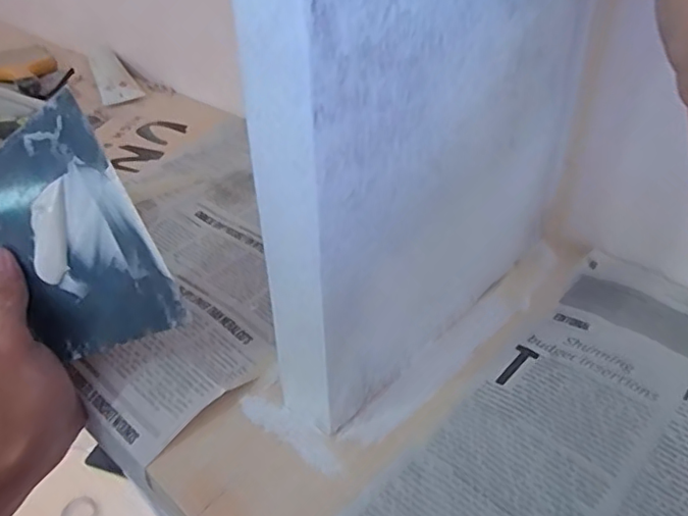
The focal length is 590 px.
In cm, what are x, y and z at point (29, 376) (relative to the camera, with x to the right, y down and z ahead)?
(-17.4, 6.5, 31.9)

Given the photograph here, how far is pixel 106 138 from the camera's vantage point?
25.61 inches

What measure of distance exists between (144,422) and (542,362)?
24.3cm

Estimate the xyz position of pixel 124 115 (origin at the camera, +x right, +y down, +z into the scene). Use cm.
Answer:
(-26.3, -17.0, 69.5)

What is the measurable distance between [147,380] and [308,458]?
114mm

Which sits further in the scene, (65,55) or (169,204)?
(65,55)

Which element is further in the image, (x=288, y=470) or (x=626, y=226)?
(x=626, y=226)

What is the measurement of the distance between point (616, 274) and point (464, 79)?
21.5cm

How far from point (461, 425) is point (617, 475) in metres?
0.081

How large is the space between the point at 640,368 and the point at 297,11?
0.290 meters

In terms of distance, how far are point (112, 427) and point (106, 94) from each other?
20.03 inches

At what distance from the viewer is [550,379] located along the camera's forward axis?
35.3cm

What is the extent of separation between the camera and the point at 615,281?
1.367 feet

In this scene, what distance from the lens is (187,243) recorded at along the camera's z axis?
480 millimetres

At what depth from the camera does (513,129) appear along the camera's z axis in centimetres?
35.1

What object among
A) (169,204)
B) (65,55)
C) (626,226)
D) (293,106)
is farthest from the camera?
(65,55)

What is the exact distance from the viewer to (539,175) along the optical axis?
412 mm

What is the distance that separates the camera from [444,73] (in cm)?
27.1

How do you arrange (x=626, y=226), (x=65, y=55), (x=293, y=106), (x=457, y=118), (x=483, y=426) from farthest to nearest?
(x=65, y=55) > (x=626, y=226) > (x=483, y=426) > (x=457, y=118) > (x=293, y=106)

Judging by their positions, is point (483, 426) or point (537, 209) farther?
point (537, 209)

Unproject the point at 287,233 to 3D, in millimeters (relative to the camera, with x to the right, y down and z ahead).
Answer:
(-25, -11, 258)

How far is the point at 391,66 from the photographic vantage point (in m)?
0.239

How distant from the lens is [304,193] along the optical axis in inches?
9.44
